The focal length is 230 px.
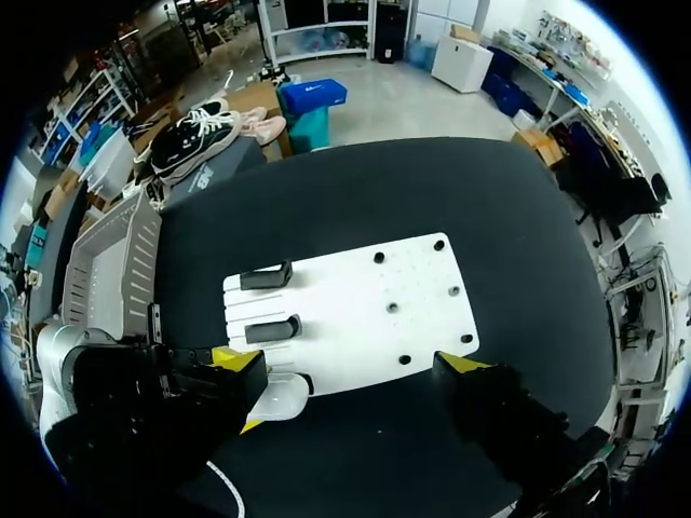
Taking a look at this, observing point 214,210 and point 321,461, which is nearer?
point 321,461

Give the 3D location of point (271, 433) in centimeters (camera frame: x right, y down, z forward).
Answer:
(-9.6, 19.8, 21.4)

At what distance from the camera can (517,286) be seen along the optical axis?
0.27 meters

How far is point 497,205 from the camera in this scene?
309 mm

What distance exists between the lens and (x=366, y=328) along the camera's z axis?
24.8 cm

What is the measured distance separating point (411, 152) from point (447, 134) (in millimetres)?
1532

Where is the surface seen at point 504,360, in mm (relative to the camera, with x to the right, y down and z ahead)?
(207, 121, 236)

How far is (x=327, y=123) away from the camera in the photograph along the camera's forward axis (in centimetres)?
112.5

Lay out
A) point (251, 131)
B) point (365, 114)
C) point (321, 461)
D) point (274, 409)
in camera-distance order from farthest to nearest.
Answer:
point (365, 114), point (251, 131), point (321, 461), point (274, 409)

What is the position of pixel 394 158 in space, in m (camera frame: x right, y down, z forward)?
(0.072, -0.185, 0.335)

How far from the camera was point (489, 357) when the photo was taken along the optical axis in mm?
239

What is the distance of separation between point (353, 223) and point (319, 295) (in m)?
0.10

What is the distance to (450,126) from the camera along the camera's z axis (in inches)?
57.52

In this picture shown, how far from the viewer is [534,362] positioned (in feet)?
0.77

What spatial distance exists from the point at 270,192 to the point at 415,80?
2.51 m

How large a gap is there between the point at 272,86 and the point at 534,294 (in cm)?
129.3

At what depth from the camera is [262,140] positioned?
64.6cm

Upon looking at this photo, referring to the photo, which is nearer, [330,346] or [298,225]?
[330,346]

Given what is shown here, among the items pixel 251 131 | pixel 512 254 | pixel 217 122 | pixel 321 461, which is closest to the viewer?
pixel 321 461

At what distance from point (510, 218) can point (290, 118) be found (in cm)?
119.7

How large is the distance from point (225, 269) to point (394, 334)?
0.769ft

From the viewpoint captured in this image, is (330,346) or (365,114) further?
(365,114)

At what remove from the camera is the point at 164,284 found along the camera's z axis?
27.3 cm
